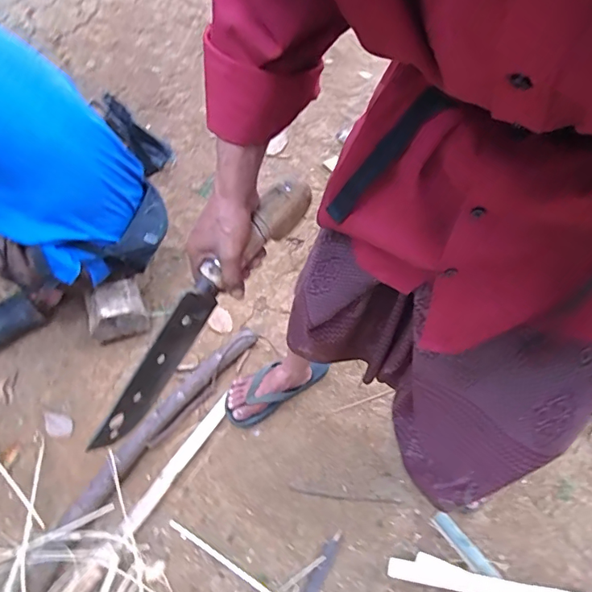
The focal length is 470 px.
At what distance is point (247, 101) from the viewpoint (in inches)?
16.52

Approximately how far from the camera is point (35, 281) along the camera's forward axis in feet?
3.281

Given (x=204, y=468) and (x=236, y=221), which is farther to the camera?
(x=204, y=468)

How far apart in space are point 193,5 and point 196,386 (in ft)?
5.417

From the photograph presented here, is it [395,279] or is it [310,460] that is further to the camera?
[310,460]

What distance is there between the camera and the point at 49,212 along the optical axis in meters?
0.932

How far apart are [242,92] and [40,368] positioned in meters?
0.965

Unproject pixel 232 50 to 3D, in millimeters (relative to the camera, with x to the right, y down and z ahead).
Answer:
(-52, -199, 406)

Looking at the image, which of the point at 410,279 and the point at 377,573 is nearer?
the point at 410,279

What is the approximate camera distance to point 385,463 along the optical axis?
39.20 inches

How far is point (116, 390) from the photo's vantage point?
109.2cm

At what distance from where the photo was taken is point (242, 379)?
106.7 centimetres

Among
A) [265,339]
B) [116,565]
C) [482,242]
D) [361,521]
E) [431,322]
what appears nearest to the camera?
[482,242]

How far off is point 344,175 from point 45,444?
90.7cm

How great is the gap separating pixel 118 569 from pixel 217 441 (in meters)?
0.308

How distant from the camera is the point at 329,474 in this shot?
981 mm

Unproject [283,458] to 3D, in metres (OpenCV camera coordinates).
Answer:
(-0.026, 0.358, 1.000)

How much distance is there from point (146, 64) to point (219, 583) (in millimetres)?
1726

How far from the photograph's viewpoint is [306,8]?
1.172ft

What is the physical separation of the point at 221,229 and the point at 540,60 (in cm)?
31.2

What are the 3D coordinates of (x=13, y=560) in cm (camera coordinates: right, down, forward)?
(-51.8, 48.6, 80.8)

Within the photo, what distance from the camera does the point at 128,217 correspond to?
3.547 ft

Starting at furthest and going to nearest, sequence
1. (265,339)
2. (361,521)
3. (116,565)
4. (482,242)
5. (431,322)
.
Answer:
1. (265,339)
2. (361,521)
3. (116,565)
4. (431,322)
5. (482,242)
